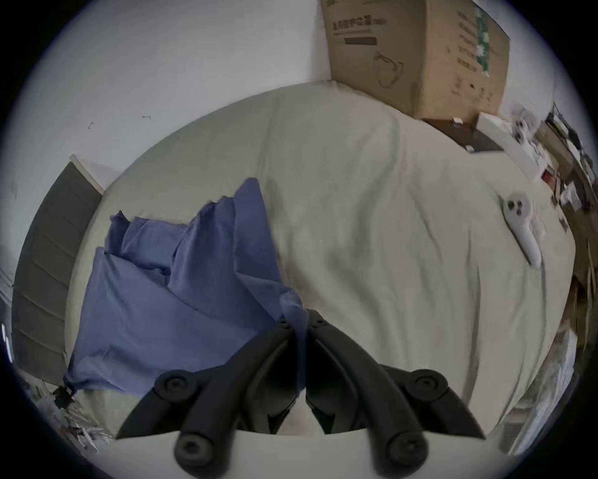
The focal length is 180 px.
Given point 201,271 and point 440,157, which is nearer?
point 201,271

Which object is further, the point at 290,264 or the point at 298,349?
the point at 290,264

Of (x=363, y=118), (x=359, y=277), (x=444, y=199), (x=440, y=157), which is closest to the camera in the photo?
(x=359, y=277)

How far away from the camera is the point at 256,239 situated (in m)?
0.19

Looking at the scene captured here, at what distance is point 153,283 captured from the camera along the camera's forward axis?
0.19 meters

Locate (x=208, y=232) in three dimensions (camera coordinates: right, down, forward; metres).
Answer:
(-0.117, -0.010, 0.209)

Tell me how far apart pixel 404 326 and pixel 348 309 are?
0.180 ft

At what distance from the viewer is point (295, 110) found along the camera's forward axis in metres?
0.40

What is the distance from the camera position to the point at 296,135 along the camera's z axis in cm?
31.3

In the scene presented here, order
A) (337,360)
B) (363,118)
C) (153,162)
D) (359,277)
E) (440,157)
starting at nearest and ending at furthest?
(337,360), (359,277), (440,157), (363,118), (153,162)

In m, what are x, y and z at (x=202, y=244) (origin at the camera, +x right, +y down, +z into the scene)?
(-0.121, 0.005, 0.201)

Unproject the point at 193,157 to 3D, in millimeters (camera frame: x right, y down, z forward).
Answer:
(-267, -208, 365)

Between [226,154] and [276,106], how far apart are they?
26.8 cm

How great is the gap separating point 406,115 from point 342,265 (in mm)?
445

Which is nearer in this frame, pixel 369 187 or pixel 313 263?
pixel 313 263

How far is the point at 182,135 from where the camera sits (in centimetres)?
52.6

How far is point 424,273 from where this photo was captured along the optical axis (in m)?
0.15

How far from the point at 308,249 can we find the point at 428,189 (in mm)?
188

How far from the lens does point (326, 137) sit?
11.51 inches

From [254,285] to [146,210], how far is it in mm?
344

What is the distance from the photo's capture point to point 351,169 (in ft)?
0.77

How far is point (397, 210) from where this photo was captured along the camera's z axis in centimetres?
18.9

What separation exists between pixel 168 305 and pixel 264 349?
18.0 cm
